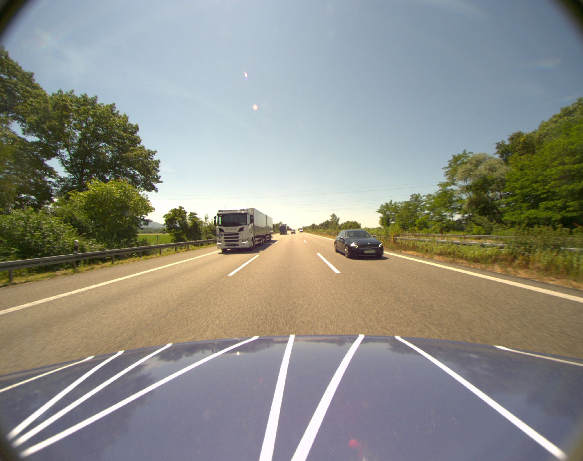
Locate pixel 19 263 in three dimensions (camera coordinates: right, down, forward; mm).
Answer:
(-11401, 1260, 8531)

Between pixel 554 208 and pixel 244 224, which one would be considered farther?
pixel 554 208

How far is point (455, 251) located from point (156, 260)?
16519 mm

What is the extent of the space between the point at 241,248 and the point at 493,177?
4211 centimetres

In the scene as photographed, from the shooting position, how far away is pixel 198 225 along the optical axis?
27.5 meters

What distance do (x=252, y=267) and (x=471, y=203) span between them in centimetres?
4455

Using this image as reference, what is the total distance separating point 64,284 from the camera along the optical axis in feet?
23.9

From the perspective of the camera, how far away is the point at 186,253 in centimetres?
1707

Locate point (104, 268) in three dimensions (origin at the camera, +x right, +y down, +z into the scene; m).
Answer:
(-9.40, 1.78, 10.21)

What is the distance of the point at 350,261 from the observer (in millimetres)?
9949

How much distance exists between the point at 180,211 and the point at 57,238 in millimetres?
13849

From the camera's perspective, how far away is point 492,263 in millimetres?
7674

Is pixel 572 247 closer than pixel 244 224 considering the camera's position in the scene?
Yes

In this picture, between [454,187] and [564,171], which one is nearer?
[564,171]

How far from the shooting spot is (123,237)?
15560mm

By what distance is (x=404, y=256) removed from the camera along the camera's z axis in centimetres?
1122

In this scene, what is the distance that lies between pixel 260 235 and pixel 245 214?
5144 millimetres

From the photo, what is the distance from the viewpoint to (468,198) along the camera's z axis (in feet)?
141

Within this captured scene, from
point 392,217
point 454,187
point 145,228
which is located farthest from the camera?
point 392,217

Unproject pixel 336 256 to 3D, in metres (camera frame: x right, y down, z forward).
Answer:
(2.55, 1.38, 11.97)

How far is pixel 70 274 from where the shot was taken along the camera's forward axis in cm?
877

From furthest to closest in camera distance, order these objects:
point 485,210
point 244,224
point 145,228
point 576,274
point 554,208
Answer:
point 485,210
point 145,228
point 554,208
point 244,224
point 576,274

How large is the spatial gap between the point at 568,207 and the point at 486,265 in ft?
101
